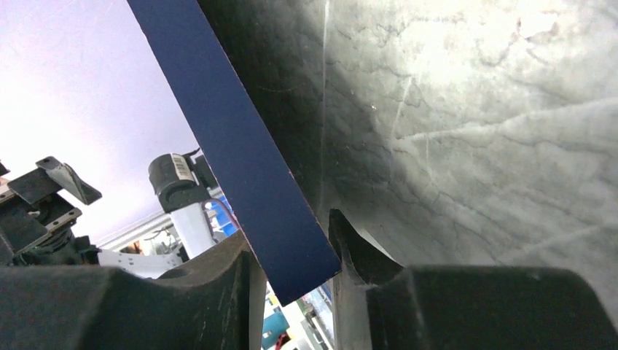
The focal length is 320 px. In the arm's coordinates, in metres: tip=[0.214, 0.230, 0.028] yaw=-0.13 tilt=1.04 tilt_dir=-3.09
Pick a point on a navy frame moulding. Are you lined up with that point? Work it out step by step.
Navy frame moulding: at (240, 146)
Going straight down, the gripper lands at: (339, 193)
Gap right in the picture ≈ -0.003 m
Gap up in the picture ≈ 0.061 m
Picture right, in the arm's axes = (cos(yaw), sin(yaw)) = (cos(-0.13), sin(-0.13)) = (0.992, -0.130)
Picture up, in the arm's axes = (-sin(yaw), cos(yaw)) = (0.130, 0.992)
Move = gap right · picture right + gap up · picture up = -0.003 · (0.992, -0.130) + 0.061 · (0.130, 0.992) = (0.005, 0.061) m
Goal = tip + move = (0.214, 0.230) + (0.005, 0.061) = (0.219, 0.291) m
Length of the move = √(0.005² + 0.061²) = 0.061 m
Lined up (within 0.02 m)? 0.061 ≥ 0.02, so no
